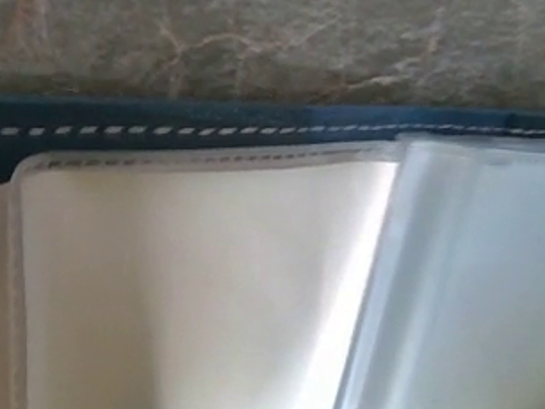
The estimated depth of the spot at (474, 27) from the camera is 11 cm.
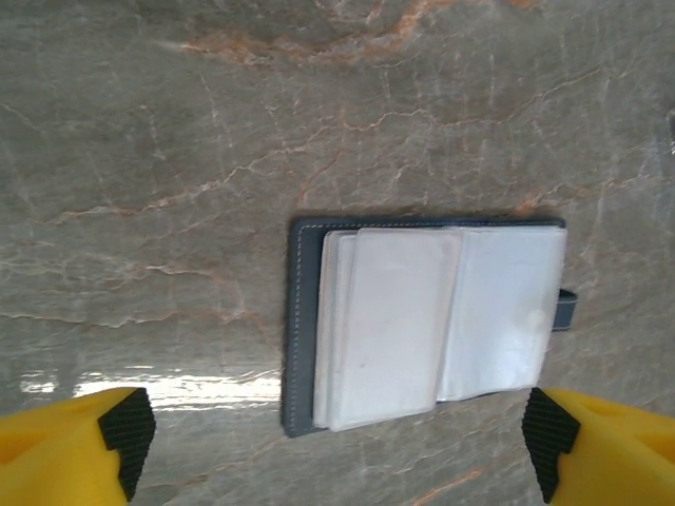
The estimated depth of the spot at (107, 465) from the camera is 8 cm.
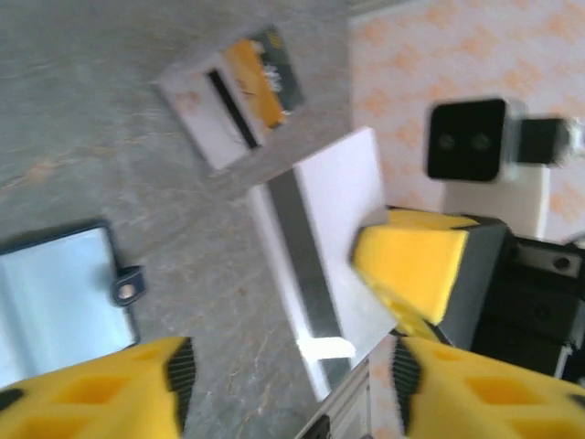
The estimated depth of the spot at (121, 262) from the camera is 28 cm.
